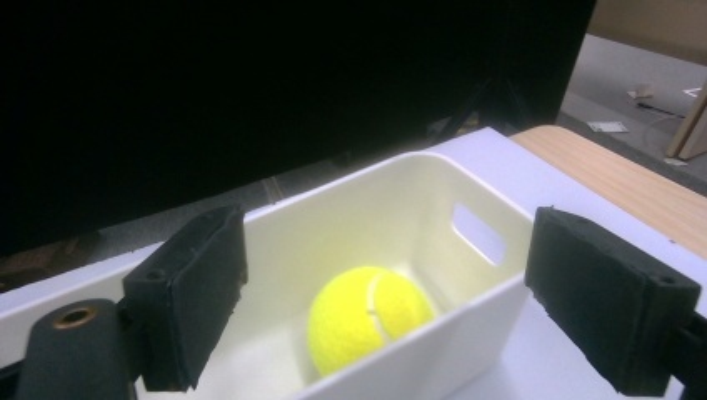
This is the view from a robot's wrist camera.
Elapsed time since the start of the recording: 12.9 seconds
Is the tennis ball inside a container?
Yes, it is.
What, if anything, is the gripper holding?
The gripper does not appear to be holding anything.
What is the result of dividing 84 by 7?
Dividing 84 by 7 gives 12.
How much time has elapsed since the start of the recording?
The elapsed time is 12.9 seconds.
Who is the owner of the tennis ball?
The photo cannot show this.
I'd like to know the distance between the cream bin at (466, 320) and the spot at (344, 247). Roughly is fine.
The direct distance between the cream bin at (466, 320) and the spot at (344, 247) works out to 99 millimeters.
